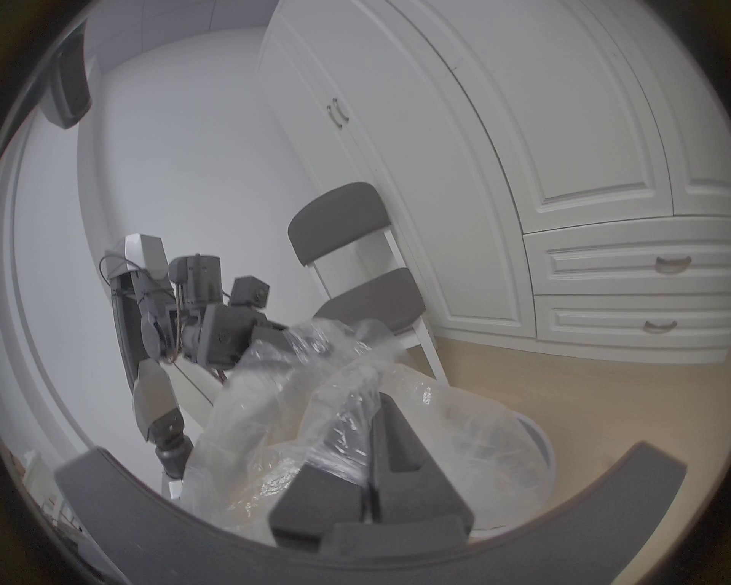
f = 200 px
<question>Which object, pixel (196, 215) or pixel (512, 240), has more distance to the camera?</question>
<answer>pixel (196, 215)</answer>
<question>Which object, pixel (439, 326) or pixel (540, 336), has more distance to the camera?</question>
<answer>pixel (439, 326)</answer>
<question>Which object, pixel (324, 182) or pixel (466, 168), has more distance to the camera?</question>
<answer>pixel (324, 182)</answer>
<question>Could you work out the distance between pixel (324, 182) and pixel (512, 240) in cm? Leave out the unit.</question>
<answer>81.8</answer>
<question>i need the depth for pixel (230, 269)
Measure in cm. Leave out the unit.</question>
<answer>85.4</answer>
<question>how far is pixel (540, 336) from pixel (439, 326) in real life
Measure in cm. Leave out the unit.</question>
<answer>43.5</answer>
